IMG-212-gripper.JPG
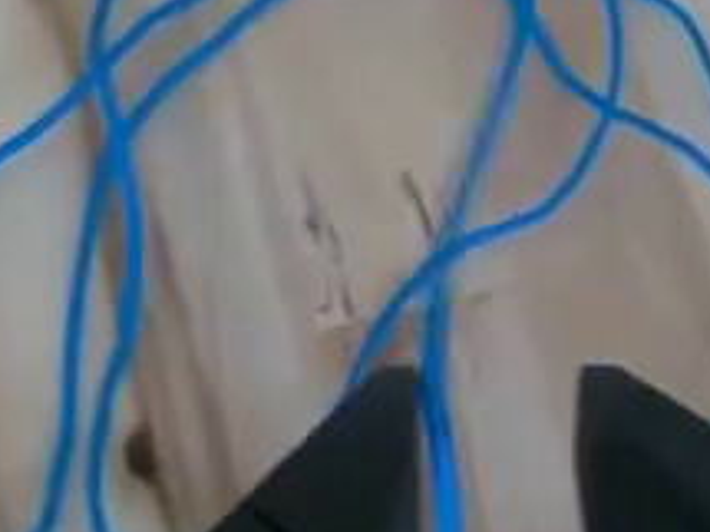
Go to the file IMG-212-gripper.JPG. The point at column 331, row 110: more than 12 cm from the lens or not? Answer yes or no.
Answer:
yes
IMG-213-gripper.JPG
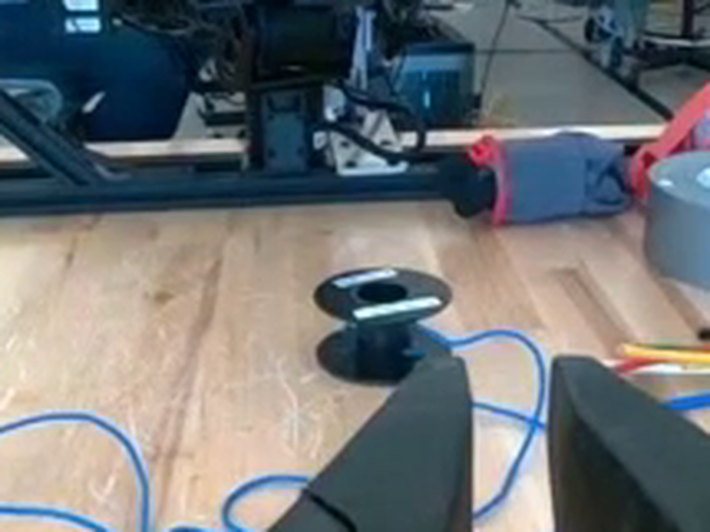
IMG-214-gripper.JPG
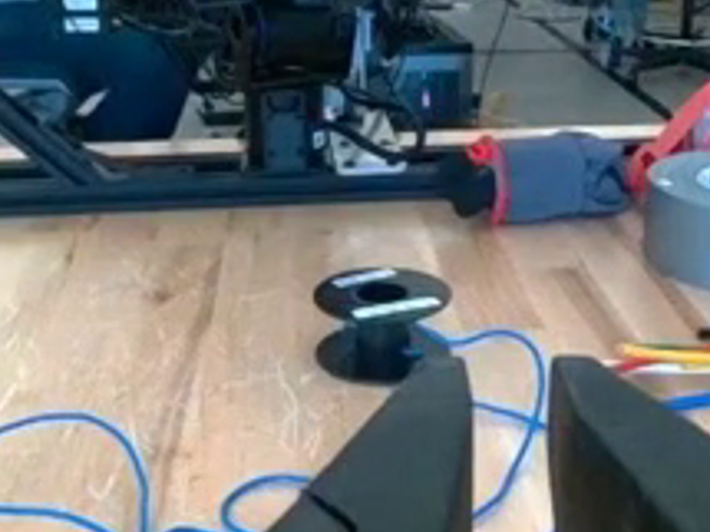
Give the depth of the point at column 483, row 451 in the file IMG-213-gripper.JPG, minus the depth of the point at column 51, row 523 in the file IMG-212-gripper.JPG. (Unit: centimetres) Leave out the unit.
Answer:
24.3
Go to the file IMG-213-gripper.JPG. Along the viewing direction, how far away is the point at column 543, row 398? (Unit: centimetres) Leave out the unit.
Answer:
47.2
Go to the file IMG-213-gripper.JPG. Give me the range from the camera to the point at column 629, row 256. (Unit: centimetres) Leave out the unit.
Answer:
62.6
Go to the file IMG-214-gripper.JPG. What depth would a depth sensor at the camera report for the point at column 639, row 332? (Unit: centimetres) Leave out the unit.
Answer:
53.3
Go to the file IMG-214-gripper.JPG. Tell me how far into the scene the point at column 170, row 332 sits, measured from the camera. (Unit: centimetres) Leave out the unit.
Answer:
54.1
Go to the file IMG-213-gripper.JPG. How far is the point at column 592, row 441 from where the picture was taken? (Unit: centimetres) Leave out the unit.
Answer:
8.6
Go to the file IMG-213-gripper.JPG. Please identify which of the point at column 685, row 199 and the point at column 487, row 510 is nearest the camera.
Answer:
point at column 487, row 510
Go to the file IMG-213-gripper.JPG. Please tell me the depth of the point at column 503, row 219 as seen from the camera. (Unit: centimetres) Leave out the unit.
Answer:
68.6
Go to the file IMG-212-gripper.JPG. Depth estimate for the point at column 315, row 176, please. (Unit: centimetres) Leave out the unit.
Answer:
21.8
